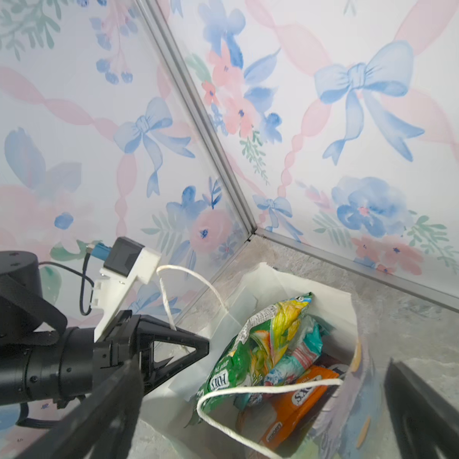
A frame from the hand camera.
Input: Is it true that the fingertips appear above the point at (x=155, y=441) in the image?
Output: yes
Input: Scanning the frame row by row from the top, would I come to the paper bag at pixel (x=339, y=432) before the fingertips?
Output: no
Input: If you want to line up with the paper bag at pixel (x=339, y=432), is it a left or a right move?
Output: right
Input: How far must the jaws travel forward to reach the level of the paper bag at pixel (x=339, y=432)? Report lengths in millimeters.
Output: about 75 millimeters
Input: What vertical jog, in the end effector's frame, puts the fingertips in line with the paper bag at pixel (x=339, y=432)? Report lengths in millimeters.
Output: 185 millimeters down
